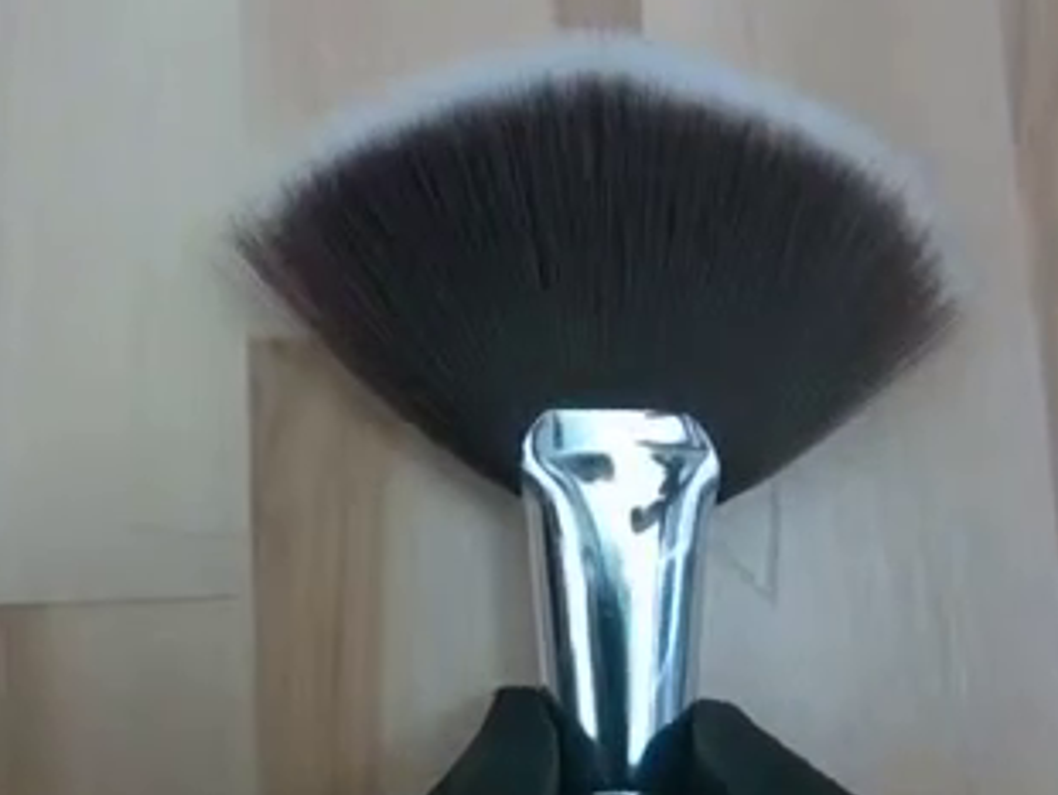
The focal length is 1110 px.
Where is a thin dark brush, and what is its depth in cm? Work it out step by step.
Location: (595, 240)
Opposite edges: (456, 99), (795, 454)
Apparent span = sqrt((795 - 456)**2 + (454 - 99)**2) = 491 px
Actual span ~ 4.1 cm
Distance from the camera = focal length * actual span / apparent span = 1110 * 4.1 / 491 = 9.3 cm
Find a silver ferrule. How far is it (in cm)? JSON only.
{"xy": [619, 462], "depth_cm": 8.9}
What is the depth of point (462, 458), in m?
0.090
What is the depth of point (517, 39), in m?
0.092
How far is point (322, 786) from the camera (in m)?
0.085
